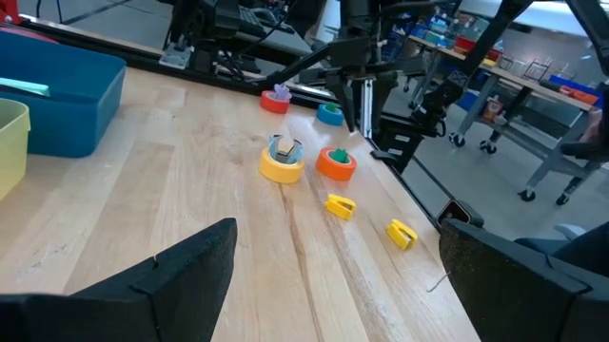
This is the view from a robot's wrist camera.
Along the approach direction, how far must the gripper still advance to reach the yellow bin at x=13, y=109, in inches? 7 inches
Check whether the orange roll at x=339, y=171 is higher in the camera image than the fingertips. yes
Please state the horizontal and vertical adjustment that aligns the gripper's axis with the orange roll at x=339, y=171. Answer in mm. right 38 millimetres, then down 103 millimetres
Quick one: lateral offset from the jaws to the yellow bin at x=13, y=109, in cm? left 28 centimetres
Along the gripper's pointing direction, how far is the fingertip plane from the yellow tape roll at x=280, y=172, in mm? 298 millimetres
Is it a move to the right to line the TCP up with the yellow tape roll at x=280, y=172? no
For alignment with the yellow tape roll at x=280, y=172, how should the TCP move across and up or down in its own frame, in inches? left 2 inches, then down 3 inches
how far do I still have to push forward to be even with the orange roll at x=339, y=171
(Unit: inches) 14 inches
